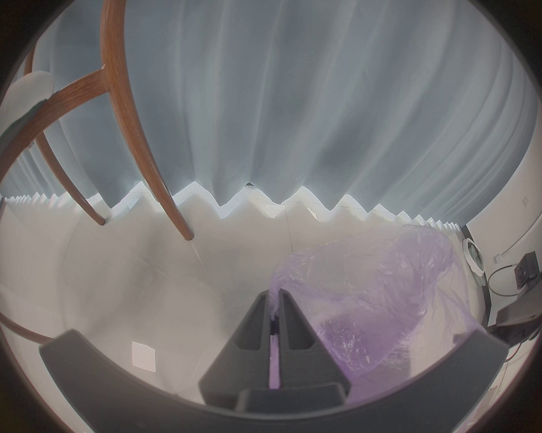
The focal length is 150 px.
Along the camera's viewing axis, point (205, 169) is 37 centimeters out.
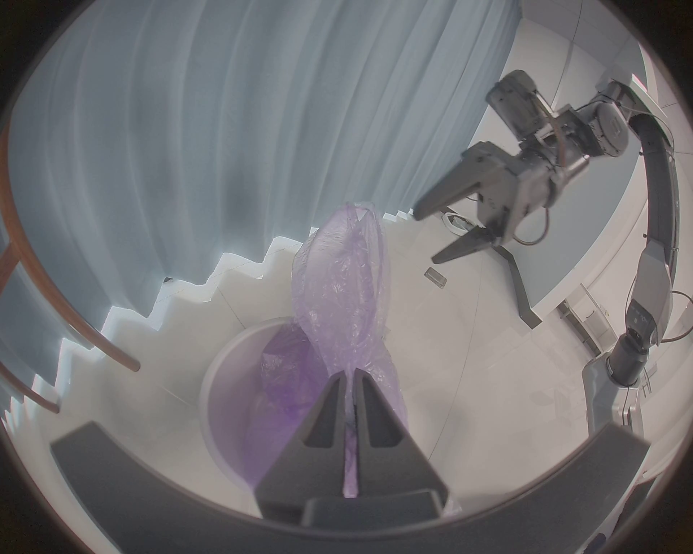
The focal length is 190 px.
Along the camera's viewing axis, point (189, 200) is 31 centimeters out.
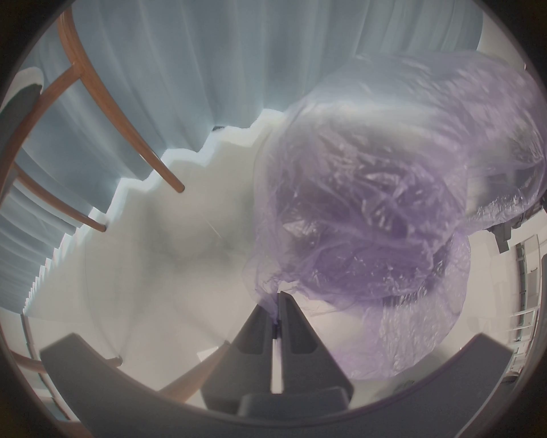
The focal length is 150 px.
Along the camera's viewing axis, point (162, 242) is 33 centimeters out.
